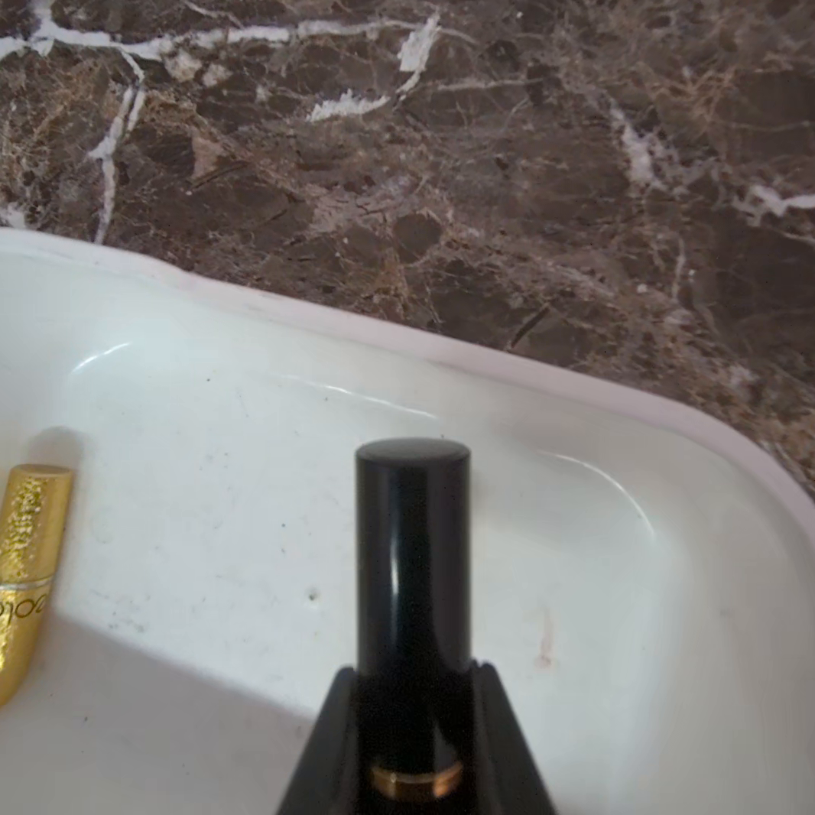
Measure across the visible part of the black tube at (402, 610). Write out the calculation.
Real size ≈ 1.7 cm
Opposite edges: (358, 610), (469, 610)
Size in pixels = 469 - 358 = 111 px
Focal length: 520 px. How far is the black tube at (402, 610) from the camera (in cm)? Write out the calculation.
Depth = focal length * real size / size in pixels = 520 * 1.7 / 111 = 8.0 cm
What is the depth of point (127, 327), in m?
0.180
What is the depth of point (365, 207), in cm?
18.4
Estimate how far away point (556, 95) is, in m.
0.179
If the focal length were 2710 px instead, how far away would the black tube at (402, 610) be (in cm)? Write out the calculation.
Depth = focal length * real size / size in pixels = 2710 * 1.7 / 111 = 41.5 cm
